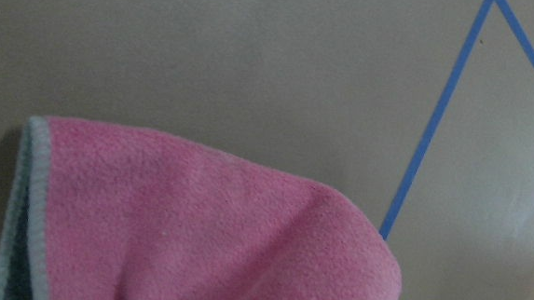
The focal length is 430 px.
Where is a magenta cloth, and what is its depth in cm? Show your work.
Position in the image: (216, 279)
Endpoints: (44, 260), (397, 268)
Span in the image = √((397 − 44)² + (268 − 260)²) = 353 px
Real span ≈ 15.1 cm
Distance = focal length × real span ÷ span in the image = 430 × 15.1 ÷ 353 = 18.4 cm
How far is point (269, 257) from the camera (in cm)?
18.9
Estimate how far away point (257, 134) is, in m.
0.223
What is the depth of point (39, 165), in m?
0.153
